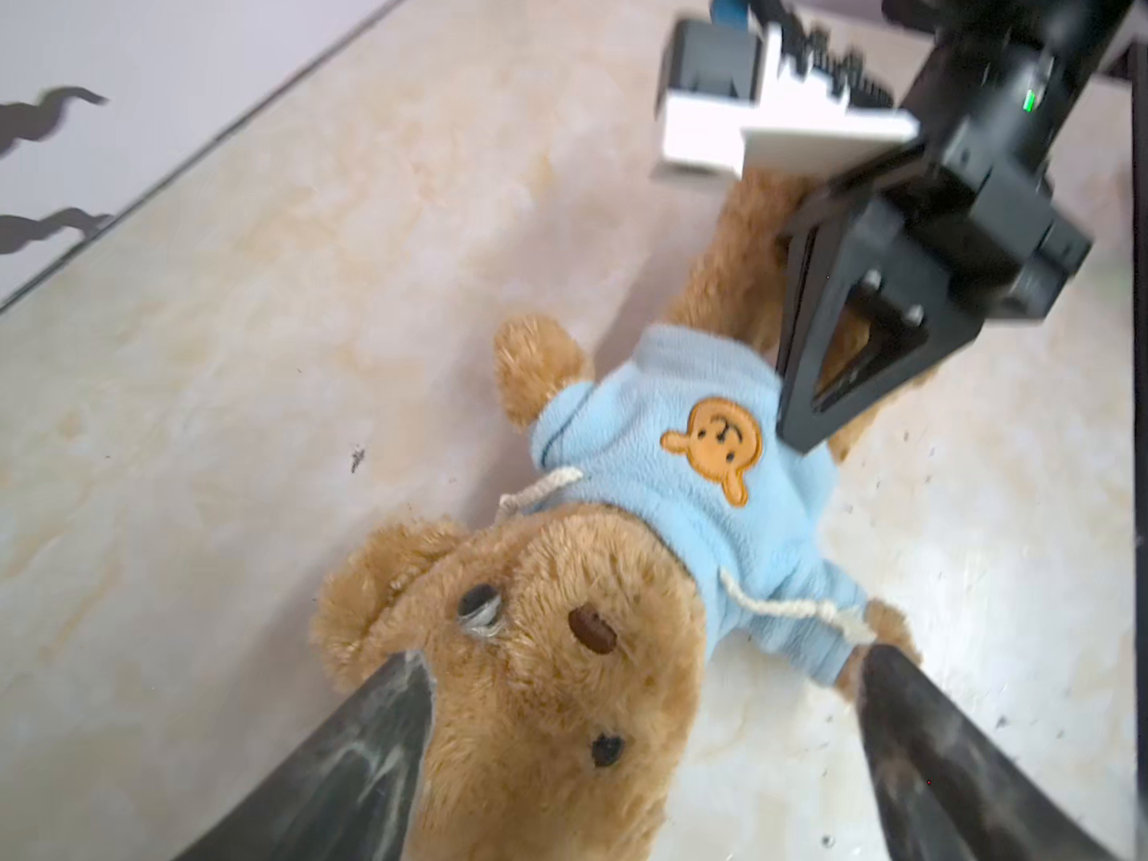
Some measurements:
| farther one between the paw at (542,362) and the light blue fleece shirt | paw |
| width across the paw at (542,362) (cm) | 3.9 |
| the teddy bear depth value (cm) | 15.6 |
